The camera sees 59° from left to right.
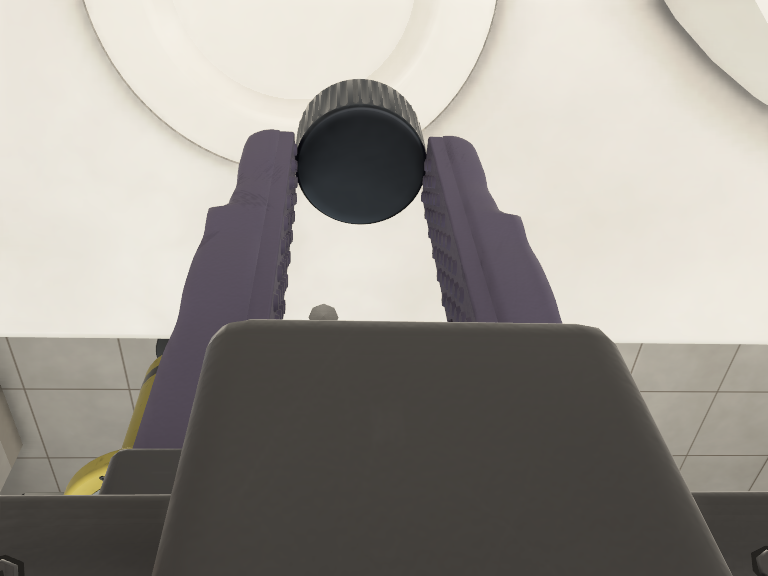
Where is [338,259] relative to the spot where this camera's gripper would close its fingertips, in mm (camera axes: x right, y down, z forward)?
(-23, 12, 269)

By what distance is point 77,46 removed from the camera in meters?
0.349

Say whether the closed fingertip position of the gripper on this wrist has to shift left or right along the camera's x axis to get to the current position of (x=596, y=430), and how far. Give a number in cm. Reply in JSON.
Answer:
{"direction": "right", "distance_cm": 1.9}

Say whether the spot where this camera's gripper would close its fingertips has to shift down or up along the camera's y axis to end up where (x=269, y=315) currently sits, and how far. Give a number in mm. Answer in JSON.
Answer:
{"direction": "down", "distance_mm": 34}

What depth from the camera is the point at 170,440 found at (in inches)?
3.20

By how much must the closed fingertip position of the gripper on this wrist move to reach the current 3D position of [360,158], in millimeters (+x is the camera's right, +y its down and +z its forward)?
(0, -1, -4)

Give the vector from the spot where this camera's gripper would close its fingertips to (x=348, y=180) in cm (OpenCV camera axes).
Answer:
(-0.3, 0.4, -0.1)

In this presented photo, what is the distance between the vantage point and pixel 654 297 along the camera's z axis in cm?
46.8

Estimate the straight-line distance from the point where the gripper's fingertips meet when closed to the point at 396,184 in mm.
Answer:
10

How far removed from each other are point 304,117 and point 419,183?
0.033 meters

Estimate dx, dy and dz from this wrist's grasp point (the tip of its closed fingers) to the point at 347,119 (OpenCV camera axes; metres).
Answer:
(-0.003, -0.009, -0.010)

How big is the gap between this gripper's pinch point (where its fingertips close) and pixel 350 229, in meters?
0.257

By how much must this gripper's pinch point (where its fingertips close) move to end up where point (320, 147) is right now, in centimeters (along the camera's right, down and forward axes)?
(-0.9, -0.3, -0.7)

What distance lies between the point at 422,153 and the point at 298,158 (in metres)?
0.029

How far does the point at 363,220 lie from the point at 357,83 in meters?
0.033

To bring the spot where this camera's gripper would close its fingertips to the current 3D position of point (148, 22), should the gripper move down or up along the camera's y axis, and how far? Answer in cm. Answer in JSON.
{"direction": "up", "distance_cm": 10.0}

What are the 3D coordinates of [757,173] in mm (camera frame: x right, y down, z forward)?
(227, -70, 415)

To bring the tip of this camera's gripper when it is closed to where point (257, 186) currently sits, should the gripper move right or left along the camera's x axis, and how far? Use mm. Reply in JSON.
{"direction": "left", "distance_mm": 19}

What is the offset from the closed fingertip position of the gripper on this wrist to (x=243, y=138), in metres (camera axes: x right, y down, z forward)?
(-0.071, -0.051, 0.204)

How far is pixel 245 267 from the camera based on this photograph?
11.1cm
